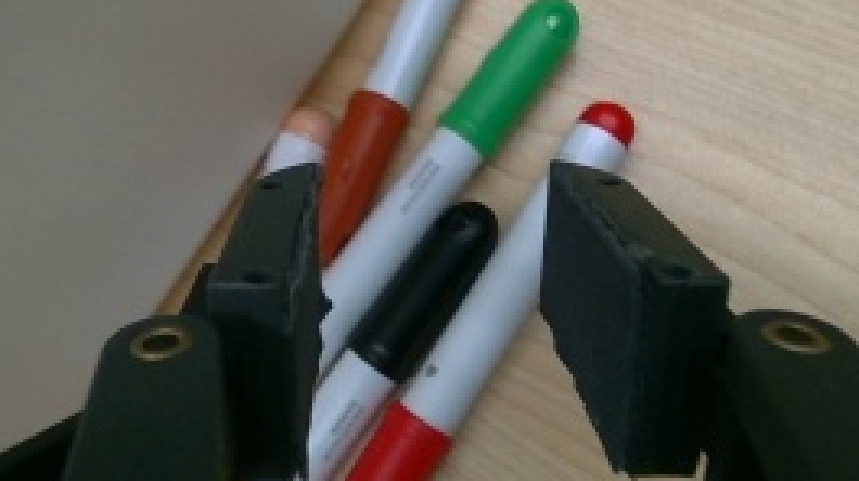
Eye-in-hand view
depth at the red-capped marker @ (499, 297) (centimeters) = 16.5
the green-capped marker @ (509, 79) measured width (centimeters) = 1.7
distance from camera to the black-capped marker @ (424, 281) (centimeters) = 16.8
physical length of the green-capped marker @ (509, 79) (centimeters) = 4.4
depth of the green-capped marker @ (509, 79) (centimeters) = 18.0
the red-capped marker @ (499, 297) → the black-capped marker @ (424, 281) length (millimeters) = 18
